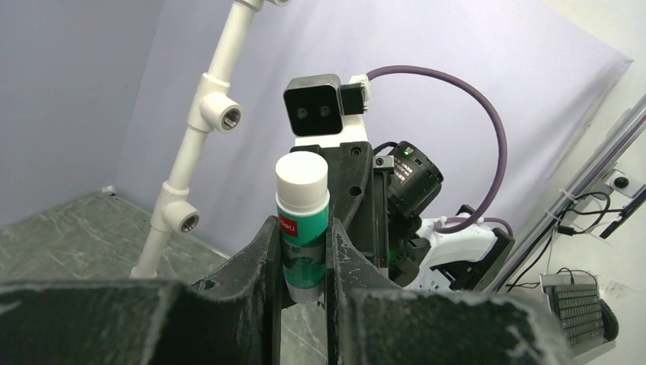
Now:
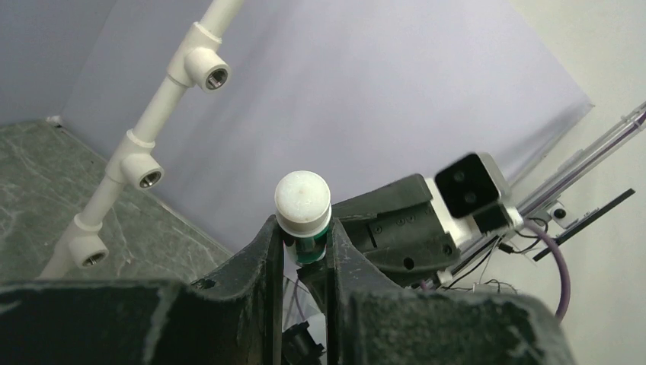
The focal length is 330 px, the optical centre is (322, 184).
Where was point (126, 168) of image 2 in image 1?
[167, 217]
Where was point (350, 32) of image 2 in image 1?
[354, 50]
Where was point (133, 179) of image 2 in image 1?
[175, 225]
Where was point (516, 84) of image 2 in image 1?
[535, 59]
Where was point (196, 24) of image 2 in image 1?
[204, 75]
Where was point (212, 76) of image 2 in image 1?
[226, 117]
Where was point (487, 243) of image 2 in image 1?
[545, 229]
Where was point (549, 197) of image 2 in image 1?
[603, 167]
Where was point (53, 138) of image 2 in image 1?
[109, 205]
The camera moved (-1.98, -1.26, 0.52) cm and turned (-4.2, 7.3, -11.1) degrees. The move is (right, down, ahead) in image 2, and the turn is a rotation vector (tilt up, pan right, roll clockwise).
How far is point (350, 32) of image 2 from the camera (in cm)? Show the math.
In image 1: (354, 50)
Lens distortion: small
Without the rotation = (354, 50) rotated by (4.2, -7.3, 11.1) degrees = (341, 27)
Shift in x = 341 - 350 = -9 px, too small to triangulate
Estimated depth: about 71.8 cm
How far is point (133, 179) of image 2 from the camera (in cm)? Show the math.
In image 1: (175, 225)
Lens distortion: small
Without the rotation = (175, 225) rotated by (4.2, -7.3, 11.1) degrees = (119, 168)
Shift in x = 119 - 133 = -14 px
Pixels from centre = 119 - 322 = -203 px
Depth = (focal length * move right - pixels from centre * move ahead) / shift = (330 * (-1.98) - (-203) * 0.52) / (-14) = (-653.4 - (-105.56)) / (-14) = -547.84 / (-14) = 39.1 cm
